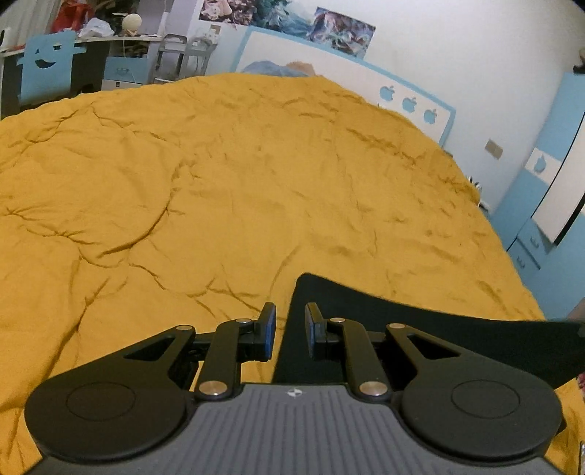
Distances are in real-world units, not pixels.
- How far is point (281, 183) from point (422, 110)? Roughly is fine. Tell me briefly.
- Looks like 5 ft.
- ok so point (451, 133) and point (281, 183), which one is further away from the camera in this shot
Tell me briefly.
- Point (451, 133) is further away.
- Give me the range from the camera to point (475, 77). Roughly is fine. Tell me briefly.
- It's roughly 4 ft from the lens.
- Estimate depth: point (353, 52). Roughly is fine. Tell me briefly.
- I'd say 5 ft.
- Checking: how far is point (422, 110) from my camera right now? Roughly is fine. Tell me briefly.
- Roughly 5 ft from the viewpoint.
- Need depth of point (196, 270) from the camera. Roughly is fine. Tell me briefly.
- Depth: 1 ft.
